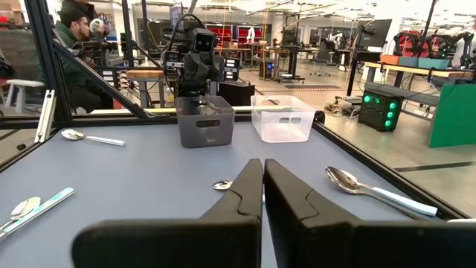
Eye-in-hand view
Q: Using the camera on my hand, how far up or down is the white handle at <420, 208> from where I point (m)?
A: down 0.181
Q: Sideways distance, fingertips to the white handle at <420, 208> (m)?
A: right 0.273
Q: Distance of the white handle at <420, 208> from the lens (m)? Number only.
A: 0.372
